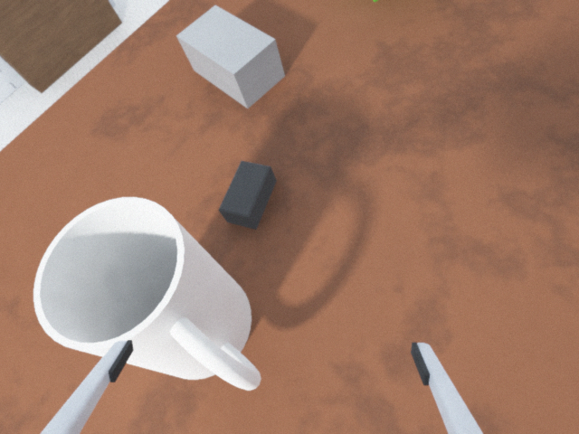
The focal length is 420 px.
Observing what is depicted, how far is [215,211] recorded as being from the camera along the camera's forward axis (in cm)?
32.7

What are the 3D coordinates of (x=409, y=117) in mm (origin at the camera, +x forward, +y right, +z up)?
(332, 95, 80)

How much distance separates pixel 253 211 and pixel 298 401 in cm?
12.9

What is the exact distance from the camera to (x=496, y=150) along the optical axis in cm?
30.4

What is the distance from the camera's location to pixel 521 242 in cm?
27.0

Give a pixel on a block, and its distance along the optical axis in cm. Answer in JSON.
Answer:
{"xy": [248, 194], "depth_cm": 30.0}

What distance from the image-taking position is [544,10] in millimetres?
355

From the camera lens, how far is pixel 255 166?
1.018 ft

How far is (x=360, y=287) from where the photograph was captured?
0.909ft

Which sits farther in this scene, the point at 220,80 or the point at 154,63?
the point at 154,63

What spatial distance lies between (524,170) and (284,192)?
172 millimetres

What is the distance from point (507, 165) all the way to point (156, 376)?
0.283 meters

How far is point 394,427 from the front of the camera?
23.7 cm

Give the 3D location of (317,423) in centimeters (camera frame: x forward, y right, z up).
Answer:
(24.5, 1.6, -12.2)

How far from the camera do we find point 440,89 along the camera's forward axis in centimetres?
33.9

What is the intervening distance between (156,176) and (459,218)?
9.53 inches

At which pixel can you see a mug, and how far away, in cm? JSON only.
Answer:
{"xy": [128, 284], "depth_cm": 25.9}
